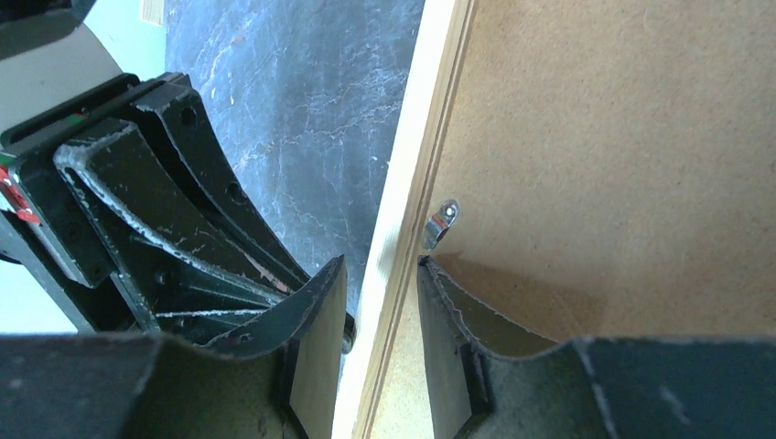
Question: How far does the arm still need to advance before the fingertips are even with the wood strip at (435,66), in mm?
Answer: About 47 mm, forward only.

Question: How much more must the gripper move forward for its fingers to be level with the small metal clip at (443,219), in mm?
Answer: 12 mm along the approach axis.

